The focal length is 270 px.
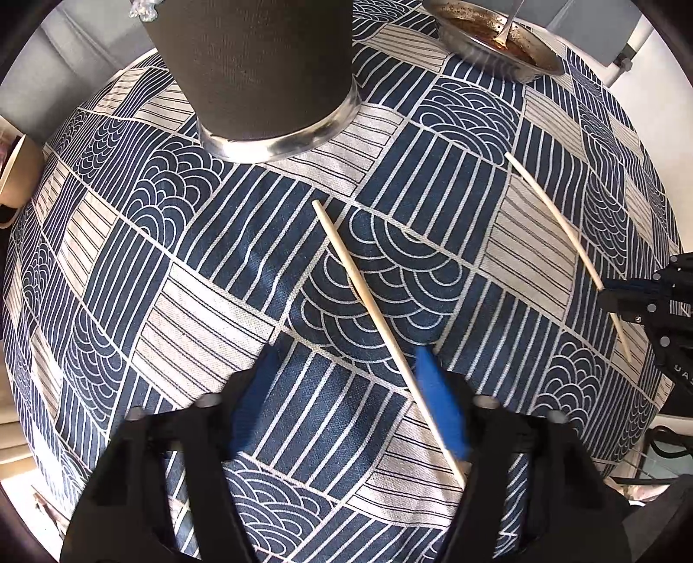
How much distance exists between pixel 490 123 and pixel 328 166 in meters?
0.125

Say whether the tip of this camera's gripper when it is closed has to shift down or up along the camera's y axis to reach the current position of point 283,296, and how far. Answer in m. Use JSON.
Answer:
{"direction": "up", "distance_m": 0.028}

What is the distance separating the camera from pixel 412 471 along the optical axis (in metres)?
0.112

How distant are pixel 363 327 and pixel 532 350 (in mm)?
99

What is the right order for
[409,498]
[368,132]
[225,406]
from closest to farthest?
[225,406]
[409,498]
[368,132]

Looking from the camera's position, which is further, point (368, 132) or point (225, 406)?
point (368, 132)

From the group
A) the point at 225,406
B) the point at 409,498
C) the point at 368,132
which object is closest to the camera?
the point at 225,406

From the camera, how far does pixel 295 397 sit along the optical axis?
12.0 cm

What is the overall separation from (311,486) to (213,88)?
0.684 ft

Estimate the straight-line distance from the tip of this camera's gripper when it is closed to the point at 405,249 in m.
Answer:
0.059

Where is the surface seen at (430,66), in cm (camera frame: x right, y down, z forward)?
(6.8, -18.0, 15.8)

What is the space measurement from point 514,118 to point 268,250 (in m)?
0.207

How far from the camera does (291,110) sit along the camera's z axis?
0.383 ft

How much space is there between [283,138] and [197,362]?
0.443ft

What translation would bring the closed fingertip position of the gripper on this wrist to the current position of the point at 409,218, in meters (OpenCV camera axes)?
(0.033, -0.068, 0.004)

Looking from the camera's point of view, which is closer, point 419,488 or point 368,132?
point 419,488

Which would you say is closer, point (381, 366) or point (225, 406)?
point (225, 406)

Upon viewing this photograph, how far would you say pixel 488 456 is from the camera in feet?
0.167

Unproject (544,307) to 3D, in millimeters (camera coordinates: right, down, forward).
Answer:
(115, 14, 125)

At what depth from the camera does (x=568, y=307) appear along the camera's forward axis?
12.4 cm

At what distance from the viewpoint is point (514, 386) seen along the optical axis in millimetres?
118

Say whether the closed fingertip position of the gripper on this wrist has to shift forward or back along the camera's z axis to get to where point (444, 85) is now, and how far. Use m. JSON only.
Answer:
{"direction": "forward", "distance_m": 0.023}

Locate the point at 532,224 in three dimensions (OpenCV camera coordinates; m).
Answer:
(0.114, -0.036, 0.133)

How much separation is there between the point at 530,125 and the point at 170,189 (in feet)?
0.899

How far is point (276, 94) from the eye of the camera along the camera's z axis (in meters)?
0.102

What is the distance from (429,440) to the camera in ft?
0.378

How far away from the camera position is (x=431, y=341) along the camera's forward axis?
12.4 centimetres
